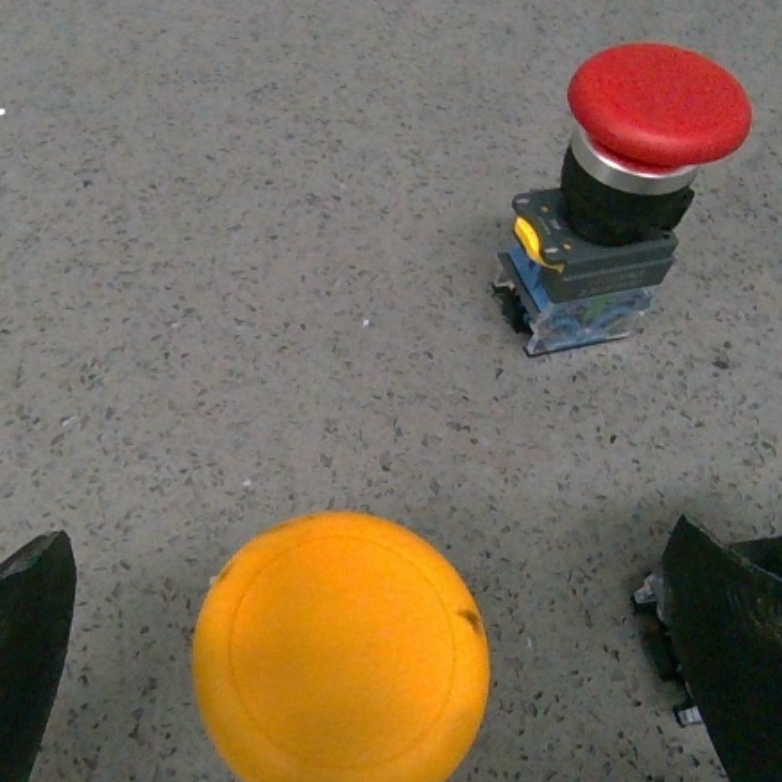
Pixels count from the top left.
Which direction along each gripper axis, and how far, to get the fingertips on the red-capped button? Right: 6.8 cm, up: 4.9 cm and forward: 8.3 cm.
